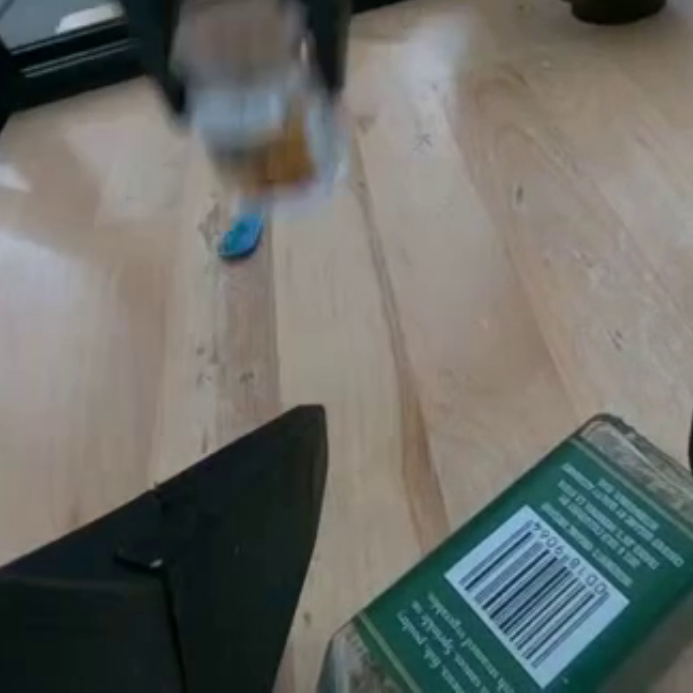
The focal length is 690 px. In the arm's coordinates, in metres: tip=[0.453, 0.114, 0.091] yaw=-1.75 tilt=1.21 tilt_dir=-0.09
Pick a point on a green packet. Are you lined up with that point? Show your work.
Green packet: pixel (557, 599)
Spot straight below the gripper: (545, 564)
Error right in the image ~ 0.001 m
Error up in the image ~ -0.007 m
Image right, in the arm's axes = (cos(yaw), sin(yaw)) = (cos(-1.75), sin(-1.75)) = (-0.178, -0.984)
Image up, in the arm's axes = (-sin(yaw), cos(yaw)) = (0.984, -0.178)
Move = error right * image right + error up * image up = 0.001 * (-0.178, -0.984) + (-0.007) * (0.984, -0.178) = (-0.007, 0.000) m
New position = tip + move = (0.453, 0.114) + (-0.007, 0.000) = (0.446, 0.114) m
Distance to move = sqrt((-0.007)**2 + 0.000**2) = 0.007 m
Lined up (within 0.02 m)? 0.007 < 0.02, so yes
